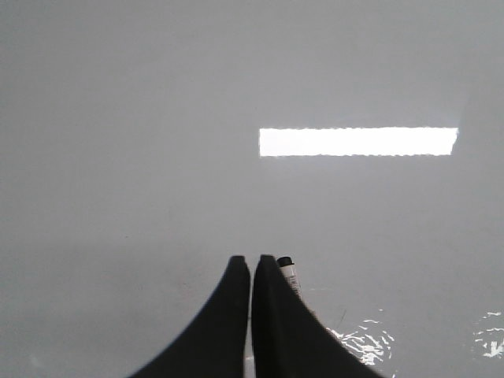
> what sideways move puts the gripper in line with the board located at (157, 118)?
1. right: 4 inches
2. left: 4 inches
2. left: 4 inches
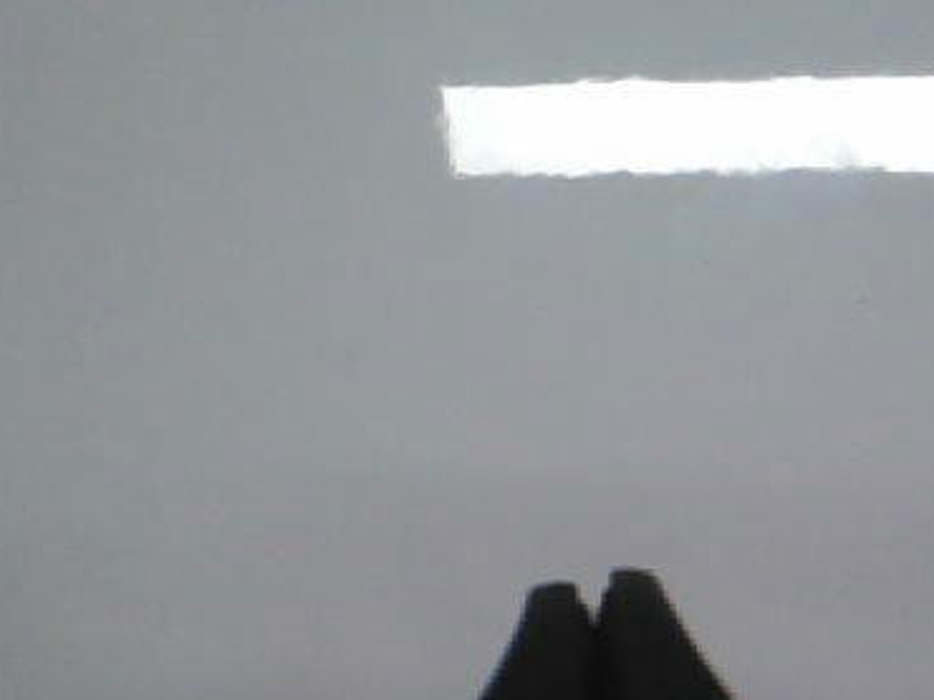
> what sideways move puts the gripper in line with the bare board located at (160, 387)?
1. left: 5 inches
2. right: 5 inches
1. left: 5 inches
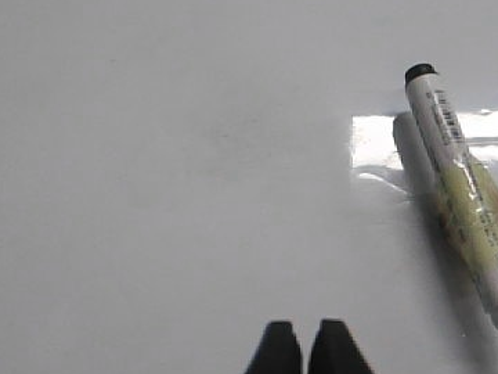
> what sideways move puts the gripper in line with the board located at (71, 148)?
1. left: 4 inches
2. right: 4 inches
1. left: 4 inches
